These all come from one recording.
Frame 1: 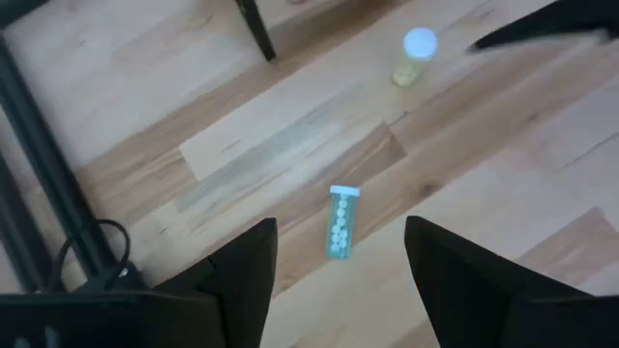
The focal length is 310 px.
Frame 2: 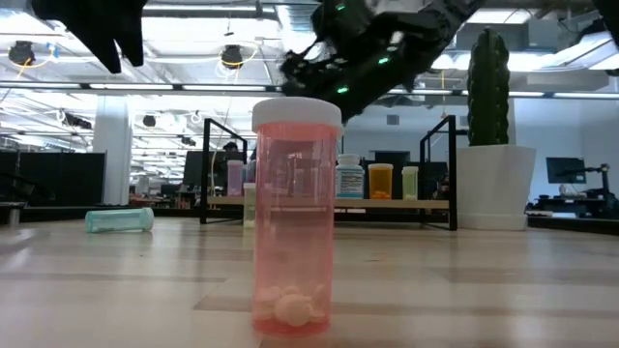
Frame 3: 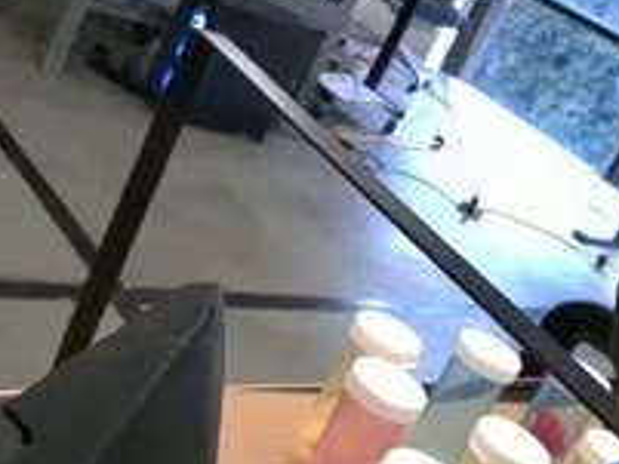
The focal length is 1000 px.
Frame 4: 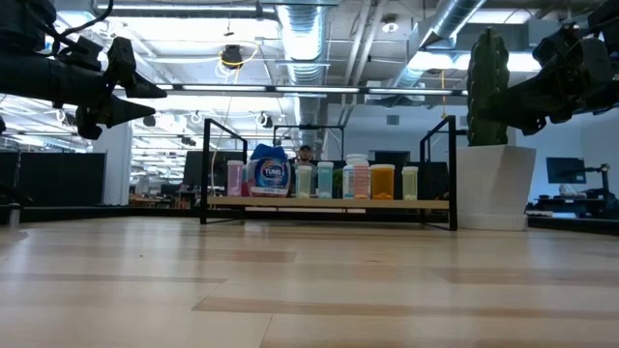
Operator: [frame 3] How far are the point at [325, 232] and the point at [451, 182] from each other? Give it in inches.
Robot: Around 38.9 inches
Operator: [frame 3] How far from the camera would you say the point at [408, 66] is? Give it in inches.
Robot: Around 185.7 inches
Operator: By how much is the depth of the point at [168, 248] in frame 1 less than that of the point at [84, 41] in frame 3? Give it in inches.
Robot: 135.3 inches
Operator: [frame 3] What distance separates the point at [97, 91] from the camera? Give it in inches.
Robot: Around 139.5 inches
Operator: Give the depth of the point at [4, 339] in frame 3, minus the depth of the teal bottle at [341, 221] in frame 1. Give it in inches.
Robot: 66.7 inches
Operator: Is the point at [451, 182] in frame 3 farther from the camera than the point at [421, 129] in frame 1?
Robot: Yep
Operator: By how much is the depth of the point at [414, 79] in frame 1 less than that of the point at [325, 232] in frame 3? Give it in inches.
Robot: 121.5 inches
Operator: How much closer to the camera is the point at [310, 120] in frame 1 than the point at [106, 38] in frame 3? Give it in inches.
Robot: 134.4 inches
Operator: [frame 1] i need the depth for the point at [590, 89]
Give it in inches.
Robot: Around 11.8 inches
